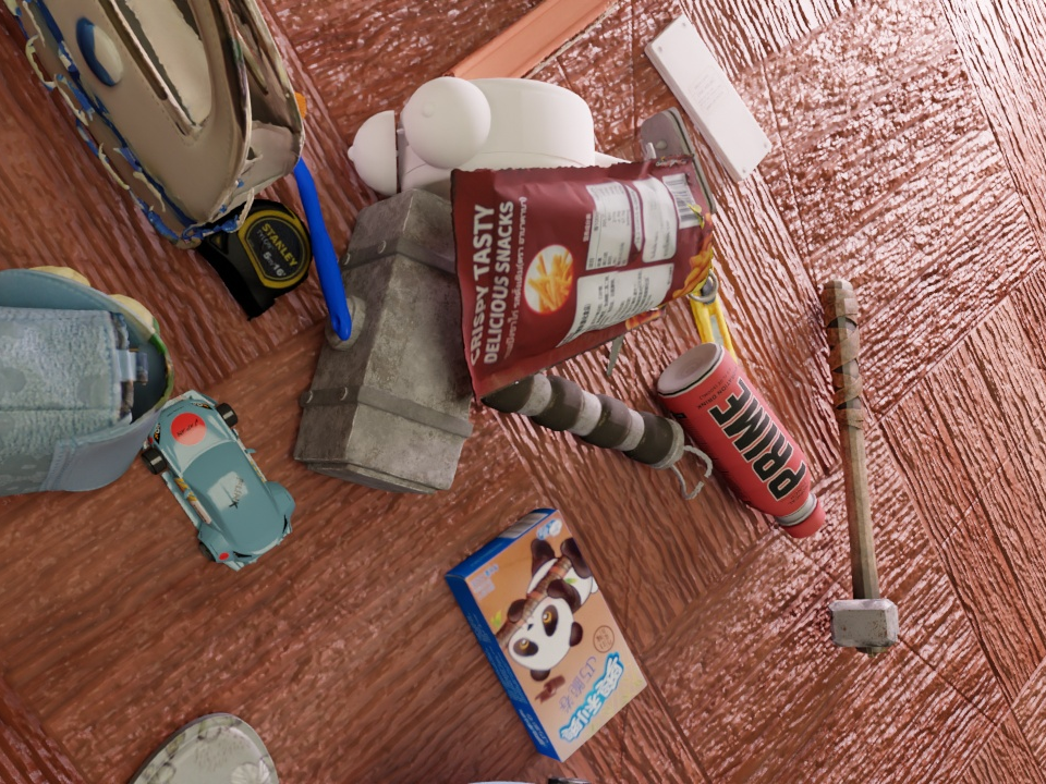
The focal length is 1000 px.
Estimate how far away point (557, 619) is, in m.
0.675
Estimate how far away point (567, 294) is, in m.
0.581
